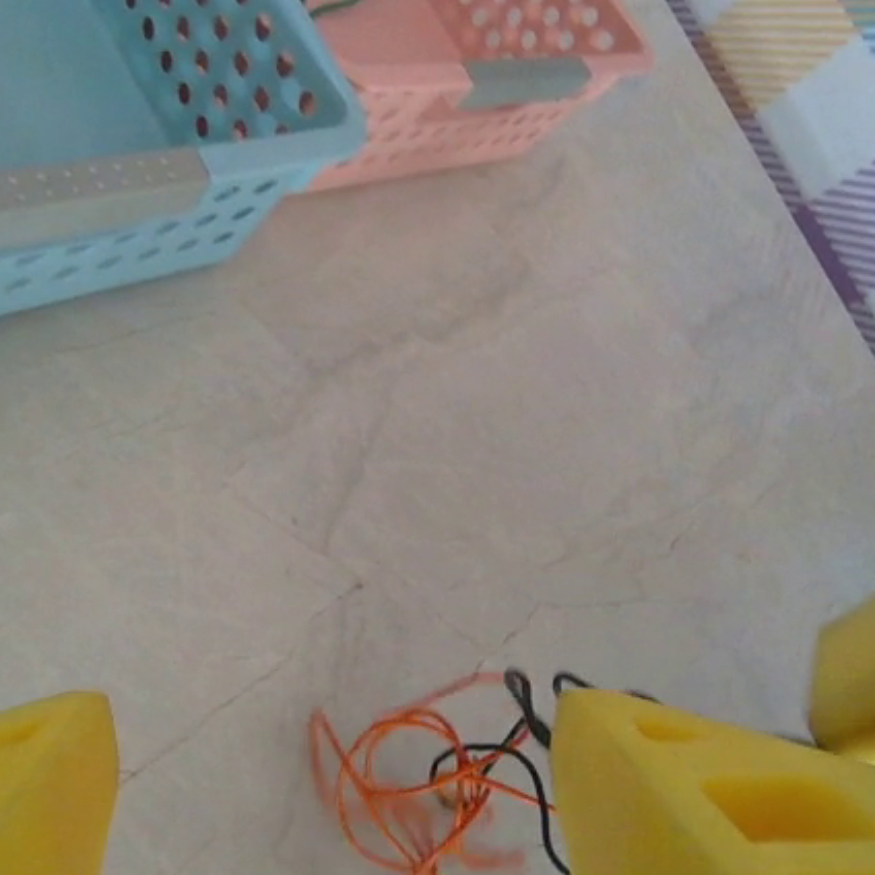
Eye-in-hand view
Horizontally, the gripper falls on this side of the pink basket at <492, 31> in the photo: left
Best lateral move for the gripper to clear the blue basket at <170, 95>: right.
